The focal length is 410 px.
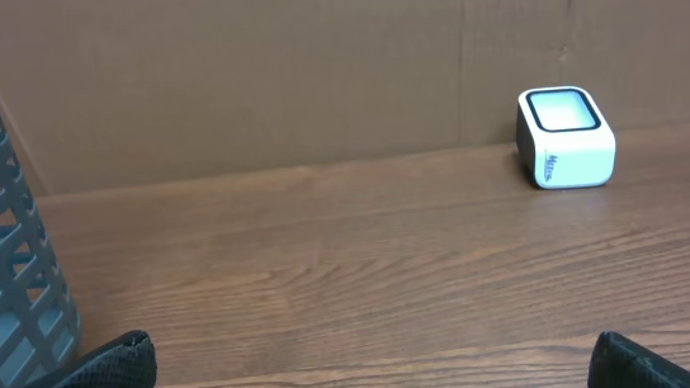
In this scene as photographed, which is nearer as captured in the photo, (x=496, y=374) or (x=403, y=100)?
(x=496, y=374)

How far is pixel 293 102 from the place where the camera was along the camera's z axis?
609mm

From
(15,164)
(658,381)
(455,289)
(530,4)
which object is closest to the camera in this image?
(658,381)

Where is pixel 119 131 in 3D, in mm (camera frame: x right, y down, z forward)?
(-335, -93, 632)

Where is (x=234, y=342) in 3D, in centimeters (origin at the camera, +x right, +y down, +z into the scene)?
(-8.9, 12.0, 33.1)

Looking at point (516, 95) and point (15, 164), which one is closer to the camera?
point (15, 164)

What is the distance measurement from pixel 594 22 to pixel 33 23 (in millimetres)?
754

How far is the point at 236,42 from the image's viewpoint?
575 millimetres

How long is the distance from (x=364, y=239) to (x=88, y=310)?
0.27 meters

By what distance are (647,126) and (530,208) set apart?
328 mm

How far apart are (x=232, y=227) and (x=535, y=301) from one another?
34.0 centimetres

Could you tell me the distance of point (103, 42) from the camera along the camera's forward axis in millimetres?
579

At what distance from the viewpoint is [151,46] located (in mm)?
580

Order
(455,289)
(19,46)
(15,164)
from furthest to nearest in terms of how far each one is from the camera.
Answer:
(19,46) → (455,289) → (15,164)

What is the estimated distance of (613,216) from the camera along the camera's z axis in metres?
0.42

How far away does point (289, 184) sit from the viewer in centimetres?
58.3

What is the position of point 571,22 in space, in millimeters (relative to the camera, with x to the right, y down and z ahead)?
(310, -235, 553)

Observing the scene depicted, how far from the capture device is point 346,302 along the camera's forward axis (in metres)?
0.36

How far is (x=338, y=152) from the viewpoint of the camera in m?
0.64

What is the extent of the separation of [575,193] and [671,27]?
12.11 inches

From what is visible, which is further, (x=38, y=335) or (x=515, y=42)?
(x=515, y=42)

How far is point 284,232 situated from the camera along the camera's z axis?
473 mm

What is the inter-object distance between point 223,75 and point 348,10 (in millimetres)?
195
